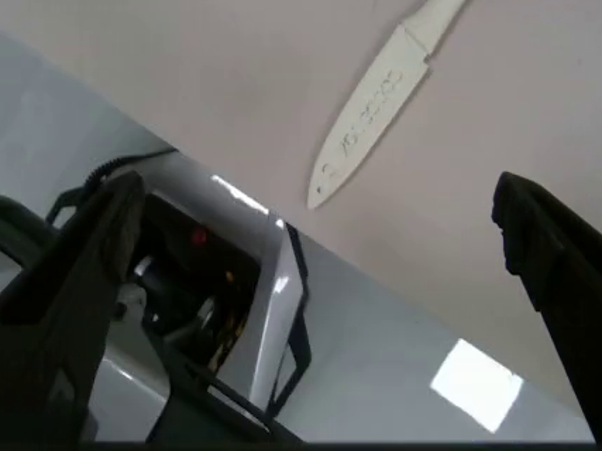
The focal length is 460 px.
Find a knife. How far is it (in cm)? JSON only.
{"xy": [396, 71], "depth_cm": 25.5}
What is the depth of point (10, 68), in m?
1.161
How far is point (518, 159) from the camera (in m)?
0.258
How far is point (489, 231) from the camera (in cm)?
26.2
